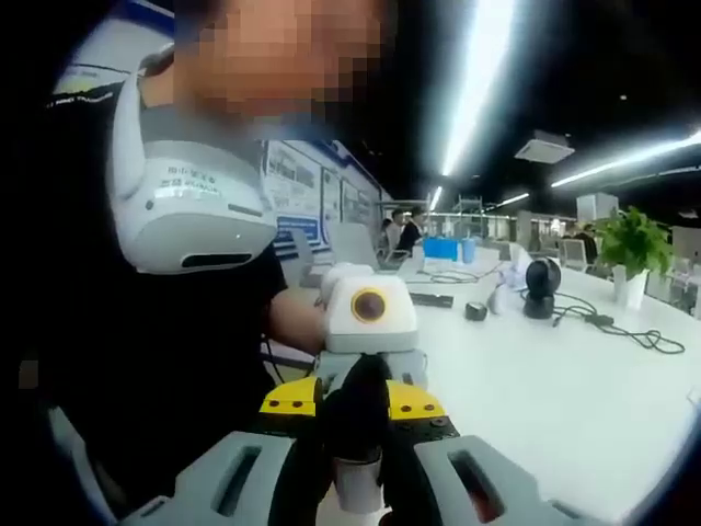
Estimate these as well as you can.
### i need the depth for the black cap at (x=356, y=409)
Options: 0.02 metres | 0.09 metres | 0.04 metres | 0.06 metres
0.09 metres

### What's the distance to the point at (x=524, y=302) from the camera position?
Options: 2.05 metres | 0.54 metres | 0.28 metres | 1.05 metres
0.54 metres

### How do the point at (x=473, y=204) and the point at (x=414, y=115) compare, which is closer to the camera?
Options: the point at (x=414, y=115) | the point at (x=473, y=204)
the point at (x=414, y=115)

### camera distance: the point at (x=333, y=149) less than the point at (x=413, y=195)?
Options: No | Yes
Yes

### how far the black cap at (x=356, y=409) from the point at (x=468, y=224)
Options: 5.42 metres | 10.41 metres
5.42 metres

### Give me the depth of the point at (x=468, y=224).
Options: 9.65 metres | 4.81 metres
4.81 metres

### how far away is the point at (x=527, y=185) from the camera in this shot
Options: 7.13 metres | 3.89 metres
3.89 metres

